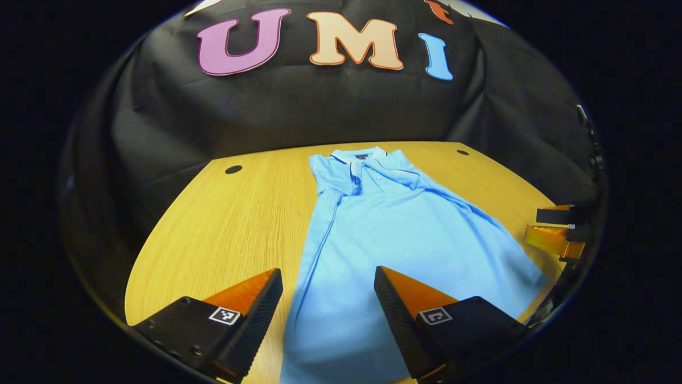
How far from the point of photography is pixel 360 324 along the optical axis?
5.87 inches

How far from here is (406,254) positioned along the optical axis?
232 millimetres

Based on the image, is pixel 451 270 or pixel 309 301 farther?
pixel 451 270

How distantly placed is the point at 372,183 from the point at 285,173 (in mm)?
210

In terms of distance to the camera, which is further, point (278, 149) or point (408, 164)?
point (278, 149)

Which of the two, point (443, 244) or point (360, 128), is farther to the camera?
point (360, 128)

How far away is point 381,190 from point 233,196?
314mm

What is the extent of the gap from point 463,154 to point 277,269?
0.764 m

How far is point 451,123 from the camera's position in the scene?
2.209ft

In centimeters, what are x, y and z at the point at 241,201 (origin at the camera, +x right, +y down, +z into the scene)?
(-20.2, 2.1, 33.5)

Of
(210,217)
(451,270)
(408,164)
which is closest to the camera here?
(451,270)

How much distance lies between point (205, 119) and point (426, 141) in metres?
0.843

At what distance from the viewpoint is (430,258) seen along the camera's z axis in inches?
8.76

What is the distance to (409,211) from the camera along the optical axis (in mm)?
311

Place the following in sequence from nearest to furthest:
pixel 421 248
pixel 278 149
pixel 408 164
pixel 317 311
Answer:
pixel 317 311, pixel 421 248, pixel 408 164, pixel 278 149

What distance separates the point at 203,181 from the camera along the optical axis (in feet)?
1.334

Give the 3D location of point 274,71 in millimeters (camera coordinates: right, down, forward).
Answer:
(-187, -402, 401)

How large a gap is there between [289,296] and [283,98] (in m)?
0.555

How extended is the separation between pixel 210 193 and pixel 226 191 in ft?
0.151

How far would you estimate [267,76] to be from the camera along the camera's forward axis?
0.408 m

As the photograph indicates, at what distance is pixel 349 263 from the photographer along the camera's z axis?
0.730ft

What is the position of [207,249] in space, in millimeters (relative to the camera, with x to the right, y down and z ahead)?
(-209, 104, 222)

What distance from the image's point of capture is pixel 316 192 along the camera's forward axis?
36.4 cm
